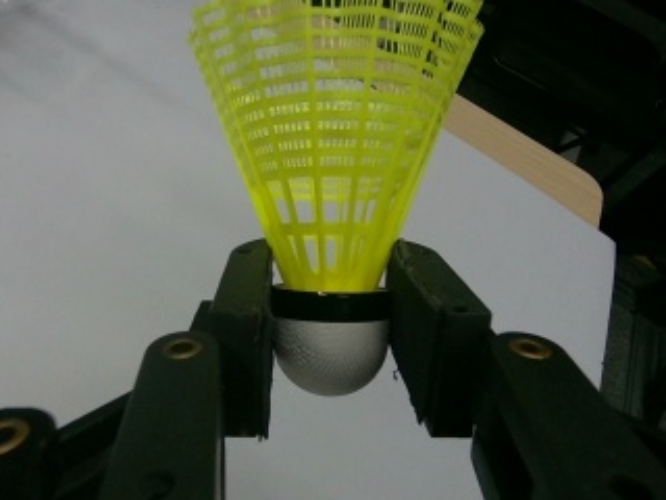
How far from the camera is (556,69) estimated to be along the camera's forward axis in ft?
3.180

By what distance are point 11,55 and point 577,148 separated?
5.234ft

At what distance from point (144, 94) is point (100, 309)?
0.167 meters

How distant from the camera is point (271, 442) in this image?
0.759 ft

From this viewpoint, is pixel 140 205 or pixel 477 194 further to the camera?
pixel 477 194

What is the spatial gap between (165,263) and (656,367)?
136.7 centimetres

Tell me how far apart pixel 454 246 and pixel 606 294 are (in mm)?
124

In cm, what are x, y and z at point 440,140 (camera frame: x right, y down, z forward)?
(8.9, -9.1, 38.7)

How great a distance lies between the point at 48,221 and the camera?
24.9 cm

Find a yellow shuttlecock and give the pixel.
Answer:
[336,134]

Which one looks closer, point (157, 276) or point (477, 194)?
point (157, 276)

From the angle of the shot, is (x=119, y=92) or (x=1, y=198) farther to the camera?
(x=119, y=92)

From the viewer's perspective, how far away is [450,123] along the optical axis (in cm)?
43.6

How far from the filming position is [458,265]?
0.328m

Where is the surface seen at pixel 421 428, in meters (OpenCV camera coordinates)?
(0.050, 0.101, 0.261)

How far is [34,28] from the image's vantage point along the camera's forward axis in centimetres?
31.6

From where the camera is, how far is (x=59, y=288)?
0.234 meters

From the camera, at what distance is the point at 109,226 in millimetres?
260
